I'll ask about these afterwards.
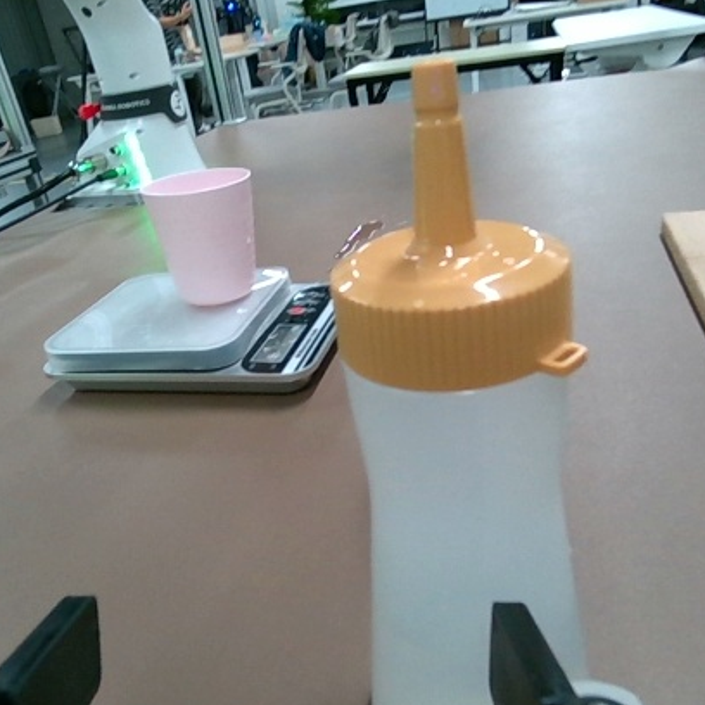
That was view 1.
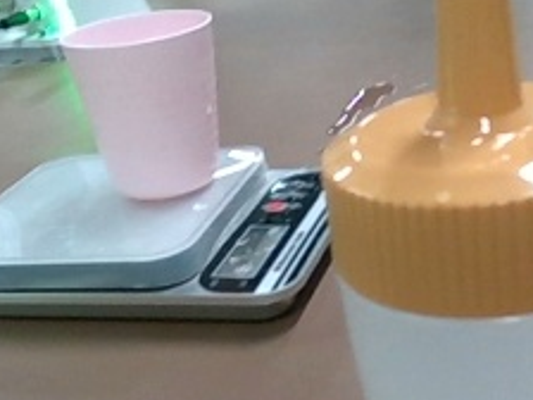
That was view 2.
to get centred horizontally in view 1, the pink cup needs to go right.
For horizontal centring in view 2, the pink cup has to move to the right.
